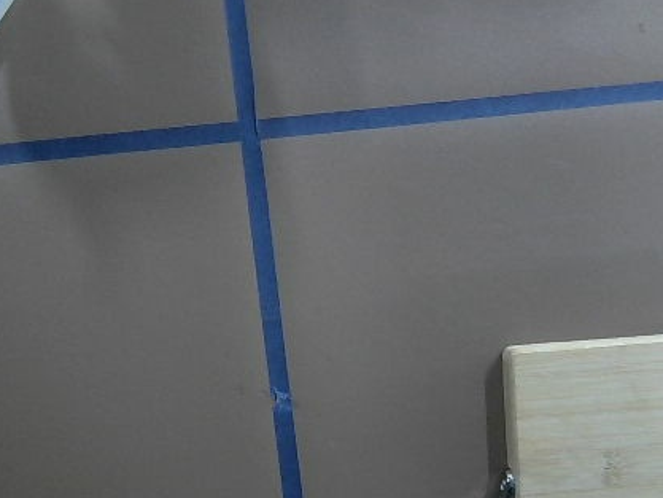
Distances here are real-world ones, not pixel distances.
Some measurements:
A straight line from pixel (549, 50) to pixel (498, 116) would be four centimetres long.
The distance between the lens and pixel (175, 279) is thirty-seven centimetres.
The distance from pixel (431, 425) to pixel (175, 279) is fifteen centimetres.
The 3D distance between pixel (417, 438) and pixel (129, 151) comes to twenty centimetres.
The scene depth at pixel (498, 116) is thirty-eight centimetres.
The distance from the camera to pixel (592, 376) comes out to thirty-six centimetres.
